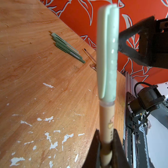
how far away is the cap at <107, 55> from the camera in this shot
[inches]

2.2in

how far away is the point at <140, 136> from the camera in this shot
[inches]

14.1in

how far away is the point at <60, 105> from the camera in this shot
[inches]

11.1in

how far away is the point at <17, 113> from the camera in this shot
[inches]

9.2in

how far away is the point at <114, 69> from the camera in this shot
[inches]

2.3in

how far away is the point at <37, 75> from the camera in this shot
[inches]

12.0in

